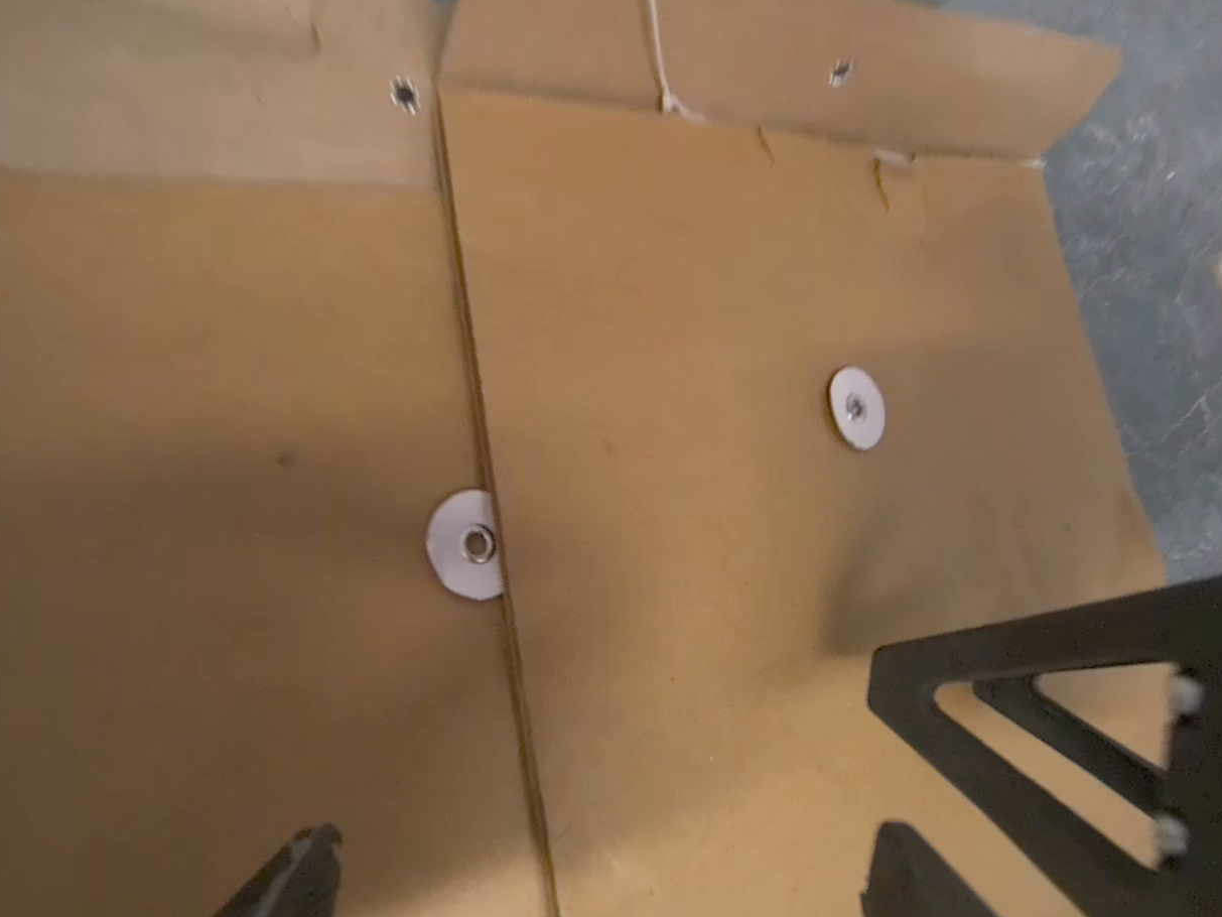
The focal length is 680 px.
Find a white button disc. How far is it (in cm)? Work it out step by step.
Pixel: (855, 410)
Endpoints: (844, 367), (871, 448)
Apparent size = sqrt((871 - 844)^2 + (448 - 367)^2) = 85 px
Real size ≈ 2.5 cm
Distance from the camera = focal length * real size / apparent size = 680 * 2.5 / 85 = 20.0 cm
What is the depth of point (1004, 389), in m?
0.245
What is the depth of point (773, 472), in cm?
19.8
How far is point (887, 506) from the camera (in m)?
0.212
